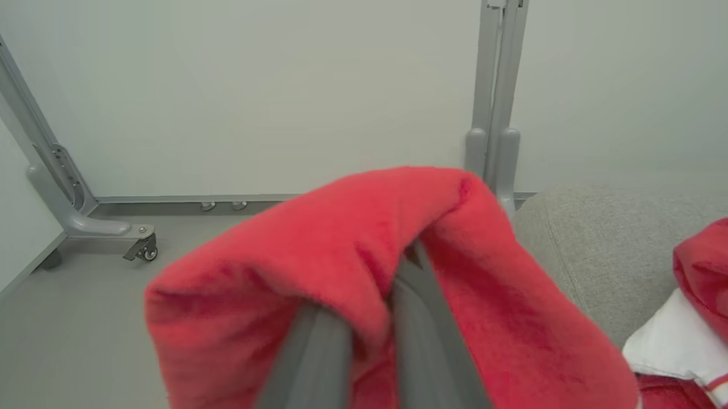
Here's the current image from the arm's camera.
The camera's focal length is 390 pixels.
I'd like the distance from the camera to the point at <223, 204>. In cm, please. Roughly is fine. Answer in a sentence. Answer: The depth of the point at <223, 204> is 103 cm.
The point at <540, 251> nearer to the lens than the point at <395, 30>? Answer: yes
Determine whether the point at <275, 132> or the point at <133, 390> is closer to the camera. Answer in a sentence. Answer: Between the point at <133, 390> and the point at <275, 132>, the nearer to the camera turns out to be the point at <133, 390>.
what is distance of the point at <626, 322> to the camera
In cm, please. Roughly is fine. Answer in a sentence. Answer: From where the picture was taken, the point at <626, 322> is about 29 cm away.
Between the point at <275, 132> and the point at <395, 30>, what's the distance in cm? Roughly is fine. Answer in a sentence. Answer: Measured point to point, the point at <275, 132> and the point at <395, 30> are 33 cm apart.
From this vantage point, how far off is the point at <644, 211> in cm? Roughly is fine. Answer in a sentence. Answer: Along the camera's viewing axis, the point at <644, 211> is 37 cm out.
